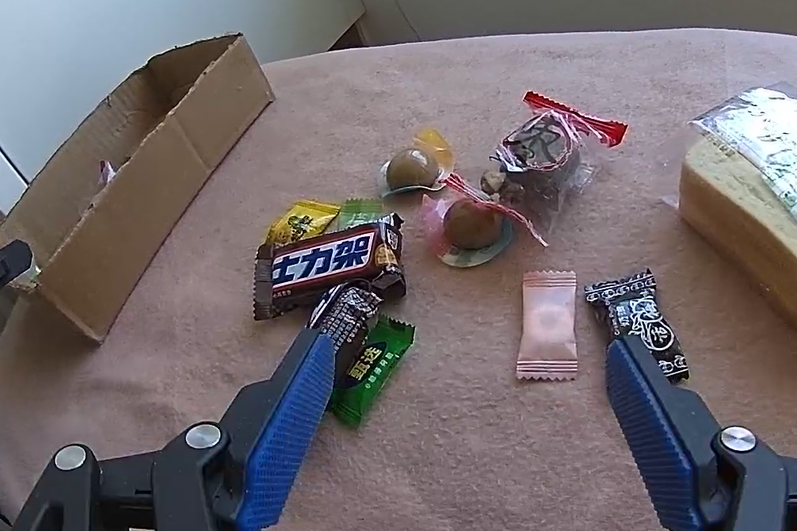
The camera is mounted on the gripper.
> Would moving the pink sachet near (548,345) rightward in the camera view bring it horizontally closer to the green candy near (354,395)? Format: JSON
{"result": "no"}
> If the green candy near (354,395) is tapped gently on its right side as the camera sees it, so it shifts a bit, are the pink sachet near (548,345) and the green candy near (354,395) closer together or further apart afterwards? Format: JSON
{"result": "further apart"}
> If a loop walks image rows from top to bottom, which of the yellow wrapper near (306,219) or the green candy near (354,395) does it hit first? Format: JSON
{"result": "the yellow wrapper"}
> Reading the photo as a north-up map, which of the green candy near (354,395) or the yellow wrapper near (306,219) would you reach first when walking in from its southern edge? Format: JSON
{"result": "the green candy"}
